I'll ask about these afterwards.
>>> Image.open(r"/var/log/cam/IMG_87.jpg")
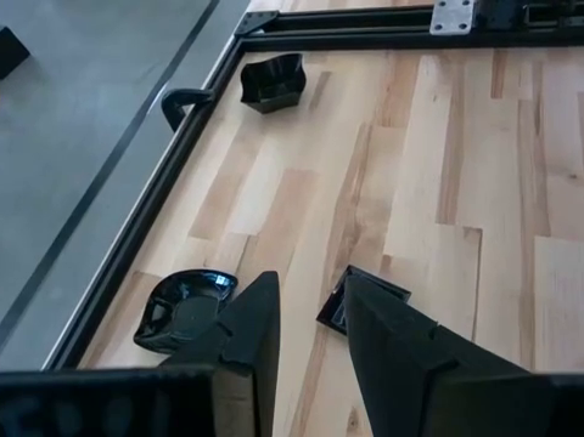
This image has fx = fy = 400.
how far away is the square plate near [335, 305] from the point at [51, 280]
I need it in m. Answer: approximately 1.569 m
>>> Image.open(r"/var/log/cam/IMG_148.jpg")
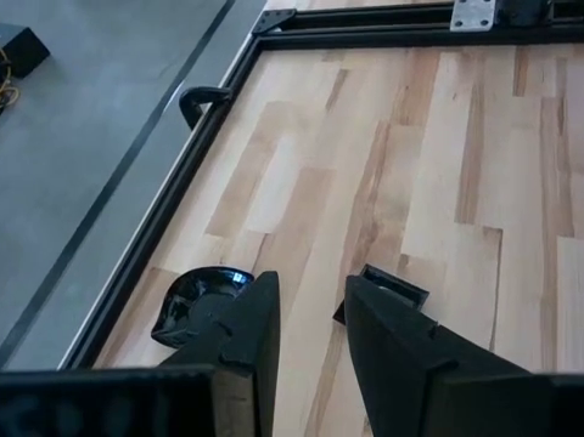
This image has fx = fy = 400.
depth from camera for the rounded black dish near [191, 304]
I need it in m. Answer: approximately 0.387 m
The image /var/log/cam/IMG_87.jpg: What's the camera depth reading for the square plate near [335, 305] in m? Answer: approximately 0.359 m
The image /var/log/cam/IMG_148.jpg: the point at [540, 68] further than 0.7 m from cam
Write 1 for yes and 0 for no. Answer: 0
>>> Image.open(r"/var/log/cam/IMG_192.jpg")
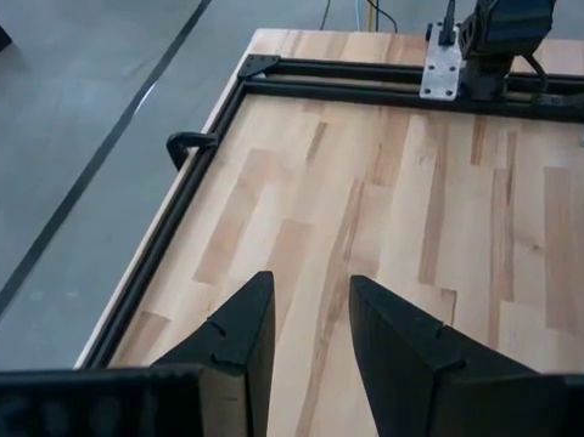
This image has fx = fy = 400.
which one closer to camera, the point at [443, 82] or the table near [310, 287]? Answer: the table near [310, 287]
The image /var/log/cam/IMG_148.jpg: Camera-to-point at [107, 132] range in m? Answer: approximately 2.080 m
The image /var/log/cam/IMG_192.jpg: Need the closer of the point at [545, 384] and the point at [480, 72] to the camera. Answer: the point at [545, 384]
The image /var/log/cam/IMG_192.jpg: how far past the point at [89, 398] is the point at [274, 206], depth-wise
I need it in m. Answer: approximately 0.501 m
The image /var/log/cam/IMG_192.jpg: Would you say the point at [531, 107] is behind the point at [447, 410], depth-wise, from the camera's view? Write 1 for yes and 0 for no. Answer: 1
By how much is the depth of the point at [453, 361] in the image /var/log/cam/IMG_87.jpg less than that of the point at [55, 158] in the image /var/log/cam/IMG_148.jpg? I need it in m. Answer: 2.005 m
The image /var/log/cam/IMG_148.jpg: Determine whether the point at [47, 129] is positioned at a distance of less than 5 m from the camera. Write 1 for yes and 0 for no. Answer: 1
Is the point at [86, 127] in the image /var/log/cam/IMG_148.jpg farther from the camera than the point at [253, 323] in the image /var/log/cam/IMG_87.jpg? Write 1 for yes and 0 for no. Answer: 1
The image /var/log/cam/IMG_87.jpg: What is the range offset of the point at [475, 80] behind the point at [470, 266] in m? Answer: approximately 0.127 m
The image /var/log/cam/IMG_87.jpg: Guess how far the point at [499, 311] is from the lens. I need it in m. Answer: approximately 0.340 m
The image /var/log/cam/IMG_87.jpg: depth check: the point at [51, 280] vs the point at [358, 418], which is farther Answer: the point at [51, 280]
